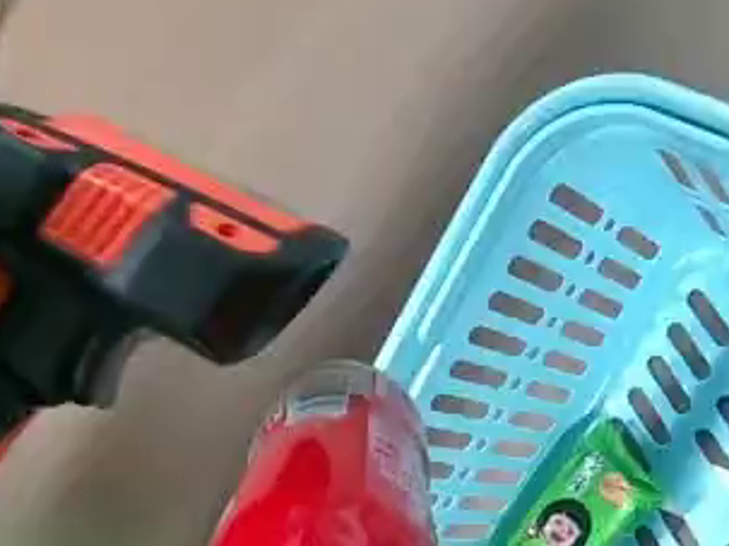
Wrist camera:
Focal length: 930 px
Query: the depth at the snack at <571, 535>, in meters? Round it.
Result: about 0.51 meters
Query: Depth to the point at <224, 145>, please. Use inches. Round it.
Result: about 31 inches
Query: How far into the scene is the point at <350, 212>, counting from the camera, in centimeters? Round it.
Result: about 70 centimeters
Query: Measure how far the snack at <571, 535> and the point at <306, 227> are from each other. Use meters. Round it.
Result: about 0.33 meters
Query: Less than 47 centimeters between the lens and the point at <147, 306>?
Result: yes
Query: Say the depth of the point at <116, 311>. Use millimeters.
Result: about 268 millimeters
